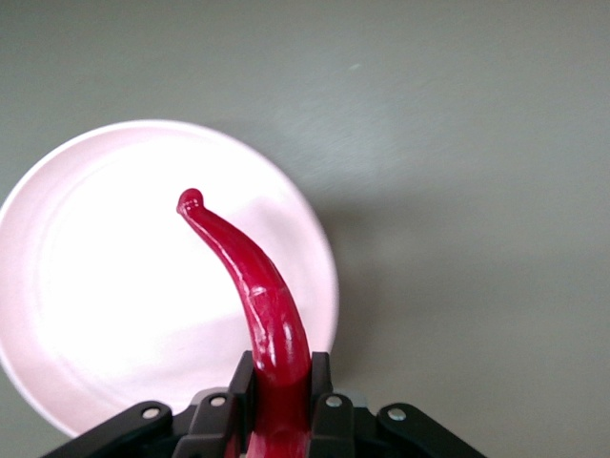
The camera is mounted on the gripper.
The chili at pixel <253, 287> has a depth from the camera of 14.0 centimetres.
Seen from the camera, of the pink plate at pixel <85, 287> and the surface at <79, 140> the further one is the pink plate at pixel <85, 287>.
Measured from the camera, the surface at <524, 316> is 23.2 centimetres away.
The 3D distance between the chili at pixel <253, 287> and the surface at <524, 316> comes to 18.6 centimetres.
The camera is separated from the surface at <337, 374> by 23.9 centimetres.
Along the camera's viewing axis, the surface at <524, 52> is 21.4 centimetres out.
The distance from the pink plate at pixel <85, 287> to the surface at <79, 140> is 9.1 centimetres.
